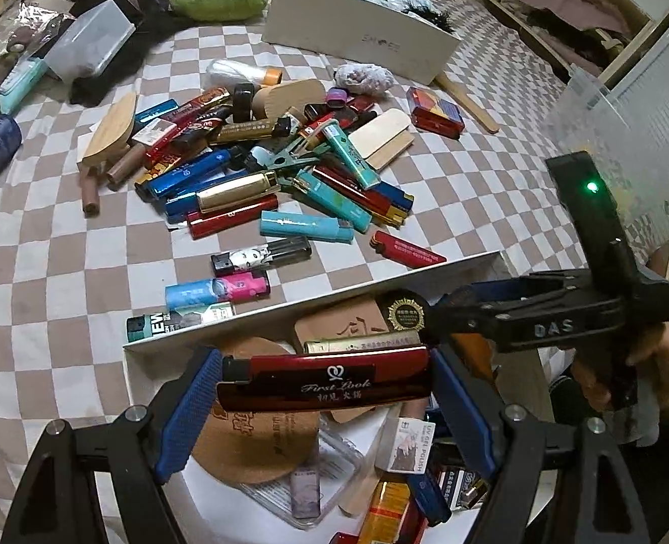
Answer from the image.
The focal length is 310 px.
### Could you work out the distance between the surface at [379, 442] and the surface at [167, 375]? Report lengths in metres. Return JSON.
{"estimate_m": 0.156}

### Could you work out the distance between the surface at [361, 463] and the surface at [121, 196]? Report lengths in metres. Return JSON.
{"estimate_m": 0.295}

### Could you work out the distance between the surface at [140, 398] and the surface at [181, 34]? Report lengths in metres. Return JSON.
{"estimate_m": 0.503}

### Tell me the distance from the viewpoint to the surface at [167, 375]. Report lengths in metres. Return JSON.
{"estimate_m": 0.181}

